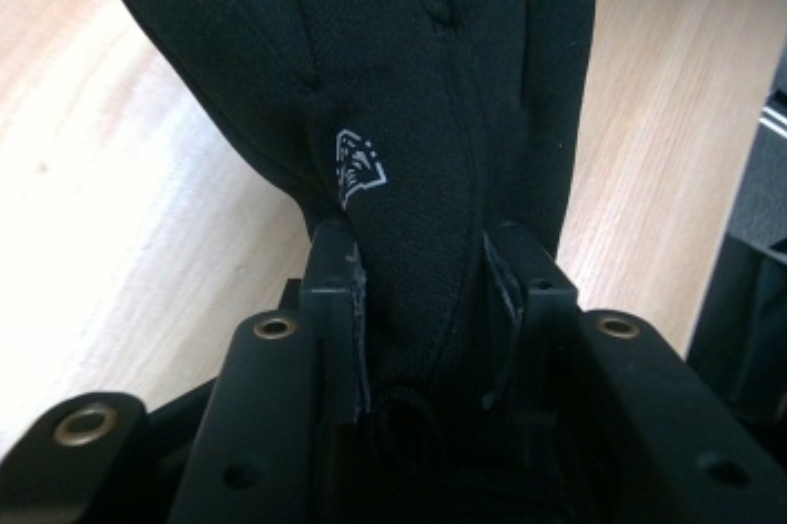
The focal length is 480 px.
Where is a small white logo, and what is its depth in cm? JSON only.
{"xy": [362, 175], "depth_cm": 9.5}
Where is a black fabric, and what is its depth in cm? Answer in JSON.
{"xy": [395, 101], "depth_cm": 9.3}
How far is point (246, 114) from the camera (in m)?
0.10
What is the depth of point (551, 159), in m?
0.10
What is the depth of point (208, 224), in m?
0.17
